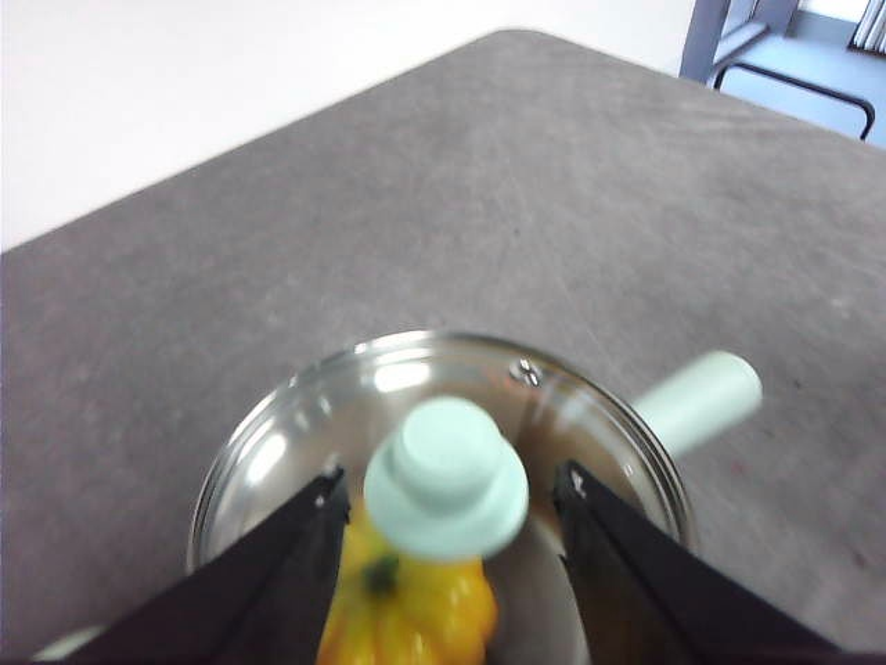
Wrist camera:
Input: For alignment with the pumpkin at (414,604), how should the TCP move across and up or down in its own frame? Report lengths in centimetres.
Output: 1.4 left, then 9.5 down
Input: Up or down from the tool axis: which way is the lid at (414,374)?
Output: down
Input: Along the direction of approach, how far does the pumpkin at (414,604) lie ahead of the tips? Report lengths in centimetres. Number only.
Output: 5.9
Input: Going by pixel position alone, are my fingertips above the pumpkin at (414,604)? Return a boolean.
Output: True
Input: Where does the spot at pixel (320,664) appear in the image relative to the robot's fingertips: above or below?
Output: Below
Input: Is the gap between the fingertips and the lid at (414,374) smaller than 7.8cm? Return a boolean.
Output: False
